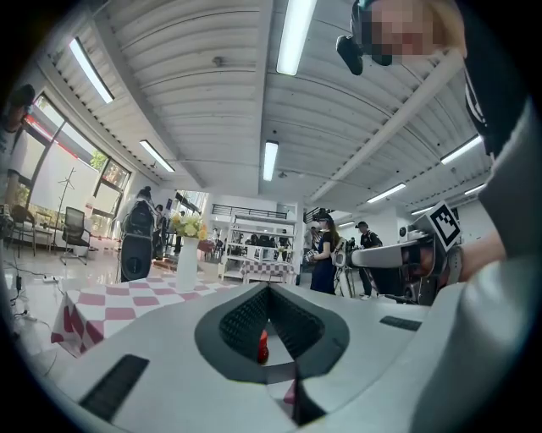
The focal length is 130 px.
the spot at (299, 137) z-depth:
2.07 m
the spot at (227, 260) camera distance:
3.46 m
depth of the spot at (356, 234):
5.09 m
the spot at (367, 174) camera depth:
2.76 m
direct distance the spot at (227, 260)–the spot at (356, 234):
5.32 m
depth to the spot at (212, 165):
3.13 m
real distance the spot at (229, 162) to the spot at (299, 137):
1.68 m
